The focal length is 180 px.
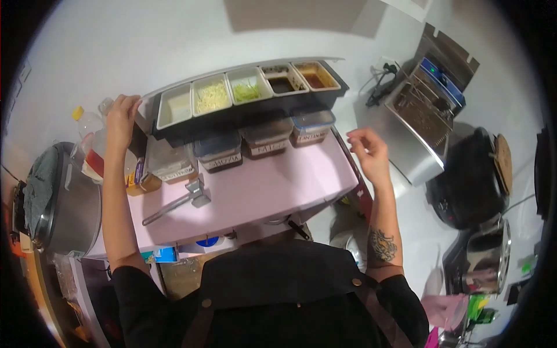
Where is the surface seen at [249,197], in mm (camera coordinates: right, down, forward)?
(-72, 61, 476)

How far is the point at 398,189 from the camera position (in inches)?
20.39

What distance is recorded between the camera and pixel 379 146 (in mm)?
266

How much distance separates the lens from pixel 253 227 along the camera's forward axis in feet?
3.64

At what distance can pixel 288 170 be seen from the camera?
0.52m

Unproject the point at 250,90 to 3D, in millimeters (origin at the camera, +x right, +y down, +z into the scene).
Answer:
(-67, -221, 431)

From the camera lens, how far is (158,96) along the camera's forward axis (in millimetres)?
350

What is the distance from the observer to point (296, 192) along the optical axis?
49.2 centimetres

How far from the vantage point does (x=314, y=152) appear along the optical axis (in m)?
0.55

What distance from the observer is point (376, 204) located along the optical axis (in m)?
0.30

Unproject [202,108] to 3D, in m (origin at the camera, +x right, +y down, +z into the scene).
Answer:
(-0.171, -0.153, 0.370)

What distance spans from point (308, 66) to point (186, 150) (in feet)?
1.34

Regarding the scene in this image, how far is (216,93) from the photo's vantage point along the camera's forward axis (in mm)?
398
